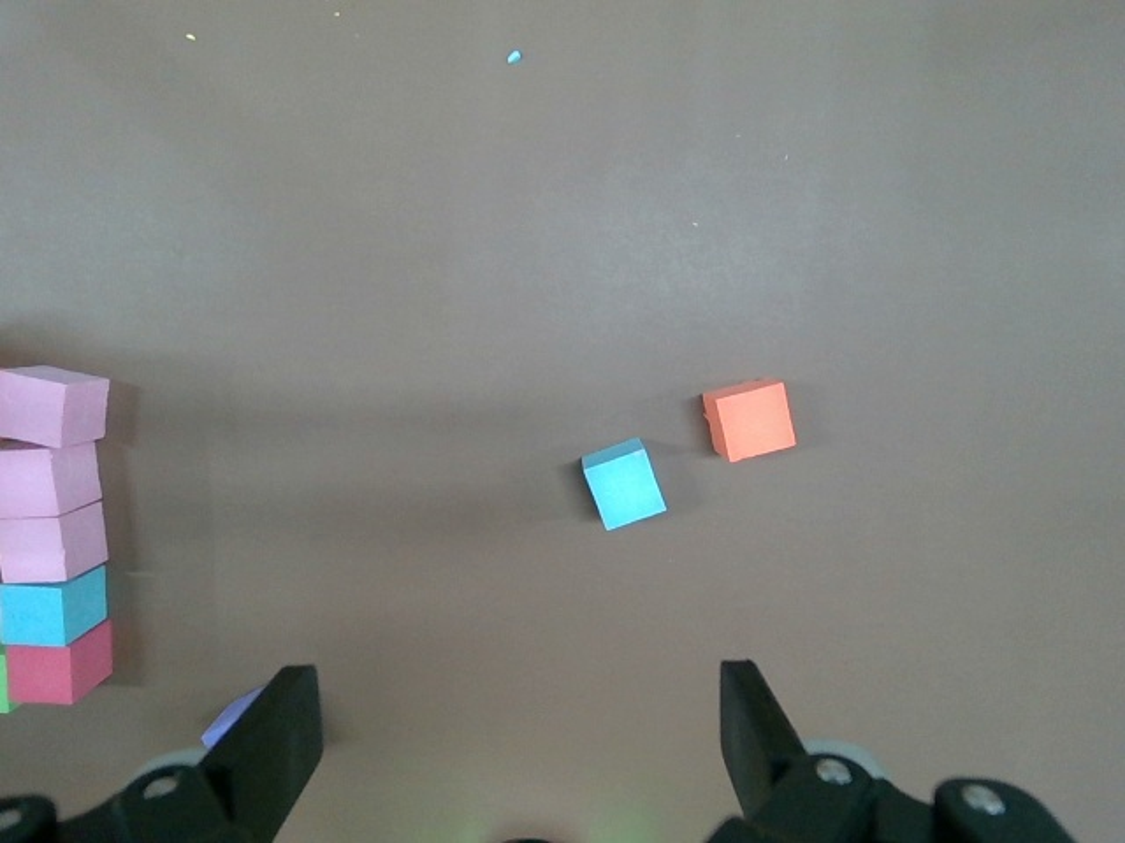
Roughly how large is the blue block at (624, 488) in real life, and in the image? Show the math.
Physical size ≈ 7.0 cm
Edge pixels: (610, 448), (636, 521)
Apparent size = sqrt((636 - 610)^2 + (521 - 448)^2) = 77 px
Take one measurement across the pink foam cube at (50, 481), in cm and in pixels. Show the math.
Physical size ≈ 6.1 cm
Edge pixels: (50, 448), (50, 515)
Apparent size = 515 - 448 = 67 px
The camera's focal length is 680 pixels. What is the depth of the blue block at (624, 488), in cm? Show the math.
Depth = focal length * physical size / apparent size = 680 * 7.0 / 77 = 61.8 cm
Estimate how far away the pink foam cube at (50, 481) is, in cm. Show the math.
Depth = focal length * physical size / apparent size = 680 * 6.1 / 67 = 61.9 cm
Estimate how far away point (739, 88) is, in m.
0.610
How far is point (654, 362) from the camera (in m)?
0.650
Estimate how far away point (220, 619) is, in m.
0.693
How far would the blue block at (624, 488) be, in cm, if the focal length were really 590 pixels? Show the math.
Depth = focal length * physical size / apparent size = 590 * 7.0 / 77 = 53.6 cm
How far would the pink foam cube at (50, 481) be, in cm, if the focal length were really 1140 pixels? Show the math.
Depth = focal length * physical size / apparent size = 1140 * 6.1 / 67 = 103.8 cm
